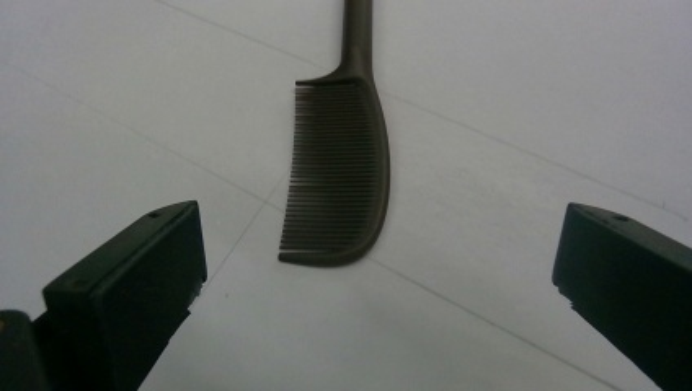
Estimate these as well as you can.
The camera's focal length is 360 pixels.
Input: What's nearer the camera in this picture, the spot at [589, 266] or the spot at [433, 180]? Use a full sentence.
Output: Depth-wise, of the spot at [589, 266] and the spot at [433, 180], the nearer is the spot at [589, 266].
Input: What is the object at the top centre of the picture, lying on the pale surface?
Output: a comb
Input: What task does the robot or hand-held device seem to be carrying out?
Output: reaching to pick up an item
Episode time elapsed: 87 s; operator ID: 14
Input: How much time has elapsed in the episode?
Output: 87 s
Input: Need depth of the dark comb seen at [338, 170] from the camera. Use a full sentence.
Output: The distance from the camera to the dark comb seen at [338, 170] is 7.4 inches.
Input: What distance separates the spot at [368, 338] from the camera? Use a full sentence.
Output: From the lens, the spot at [368, 338] is about 6.2 inches away.
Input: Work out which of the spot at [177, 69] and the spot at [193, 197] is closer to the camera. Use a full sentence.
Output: Depth-wise, of the spot at [177, 69] and the spot at [193, 197], the nearer is the spot at [193, 197].
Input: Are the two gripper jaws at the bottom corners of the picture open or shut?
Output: open
